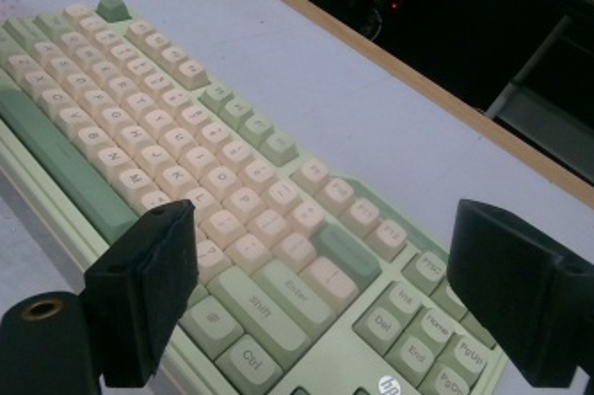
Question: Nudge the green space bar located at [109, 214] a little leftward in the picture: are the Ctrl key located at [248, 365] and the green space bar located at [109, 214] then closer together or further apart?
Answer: further apart

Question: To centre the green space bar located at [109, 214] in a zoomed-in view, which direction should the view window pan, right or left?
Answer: left

